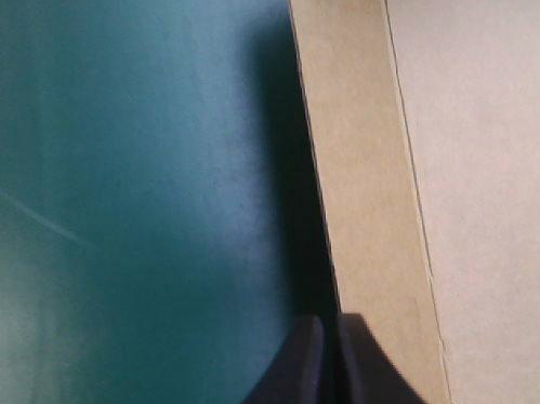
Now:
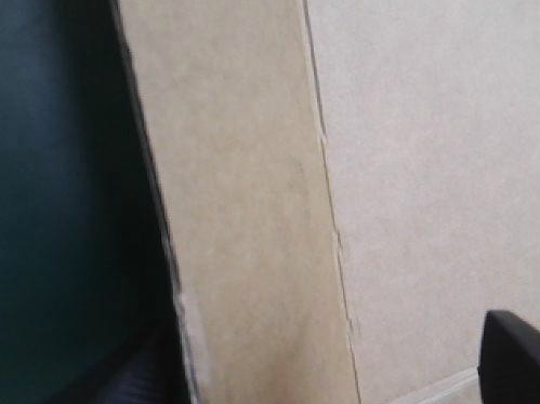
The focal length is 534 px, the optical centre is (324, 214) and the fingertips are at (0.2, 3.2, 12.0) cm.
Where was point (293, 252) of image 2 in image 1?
[409, 355]
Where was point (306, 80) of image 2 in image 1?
[418, 244]
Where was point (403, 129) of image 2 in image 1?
[488, 270]
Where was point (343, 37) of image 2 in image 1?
[444, 215]
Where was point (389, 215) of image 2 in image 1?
[481, 330]
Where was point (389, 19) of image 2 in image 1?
[476, 201]
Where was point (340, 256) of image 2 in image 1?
[444, 357]
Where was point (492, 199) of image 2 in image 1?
out of view
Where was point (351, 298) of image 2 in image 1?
[453, 388]
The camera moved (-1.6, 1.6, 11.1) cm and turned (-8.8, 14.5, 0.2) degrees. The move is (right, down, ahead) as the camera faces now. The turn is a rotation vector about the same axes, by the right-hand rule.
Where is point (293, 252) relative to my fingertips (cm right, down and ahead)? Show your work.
Match in image 1: (409, 355)
Lens distortion: small
Corrected for the turn = (409, 355) rotated by (8.8, -14.5, -0.2) degrees = (273, 269)
Disparity in x = 273 − 293 = -20 px
Pixels from centre = 273 − 324 = -51 px
Depth = (focal length × move right − pixels from centre × move ahead) / disparity = (534 × (-1.6) − (-51) × 11.1) / (-20) = (-854.4 − (-566.1)) / (-20) = -288.3 / (-20) = 14.4 cm
Right of the camera = (x − centre x) × depth / focal length = (293 − 324) × 14.4 / 534 = -0.8 cm
Down from the camera = (y − centre y) × depth / focal length = (252 − 214) × 14.4 / 534 = 1.0 cm
From the fingertips = (right, down, depth) − fingertips = (-0.8, 1.0, 14.4) − (0.2, 3.2, 12.0) = (-1.0, -2.2, 2.4) cm
Between the fingers? no
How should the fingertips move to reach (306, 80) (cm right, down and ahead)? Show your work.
Match in image 1: (418, 244)
Lens distortion: small
Corrected for the turn = (418, 244) rotated by (8.8, -14.5, -0.2) degrees = (282, 161)
Disparity in y = 161 − 80 = 81 px
Pixels from centre = 161 − 214 = -53 px
Depth = (focal length × move down − pixels from centre × move ahead) / disparity = (534 × 1.6 − (-53) × 11.1) / 81 = (854.4 − (-588.3)) / 81 = 1442.7 / 81 = 17.8 cm
Right of the camera = (x − centre x) × depth / focal length = (306 − 324) × 17.8 / 534 = -0.6 cm
Down from the camera = (y − centre y) × depth / focal length = (80 − 214) × 17.8 / 534 = -4.5 cm
From the fingertips = (right, down, depth) − fingertips = (-0.6, -4.5, 17.8) − (0.2, 3.2, 12.0) = (-0.8, -7.7, 5.8) cm
Between the fingers? no
